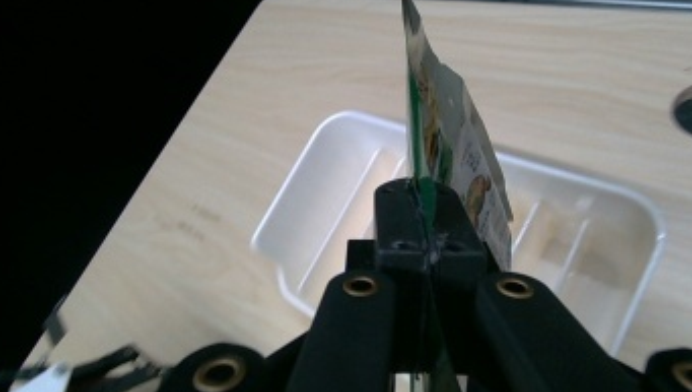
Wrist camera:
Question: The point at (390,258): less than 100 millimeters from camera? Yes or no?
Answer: Yes.

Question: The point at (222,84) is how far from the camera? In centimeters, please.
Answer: It's about 58.6 centimeters away.

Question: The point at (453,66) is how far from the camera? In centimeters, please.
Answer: 41.5 centimeters.

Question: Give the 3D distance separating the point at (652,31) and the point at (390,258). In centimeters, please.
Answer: 37.5 centimeters

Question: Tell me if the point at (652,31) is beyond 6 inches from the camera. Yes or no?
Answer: Yes.

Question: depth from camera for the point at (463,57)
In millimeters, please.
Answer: It's 413 millimeters away.

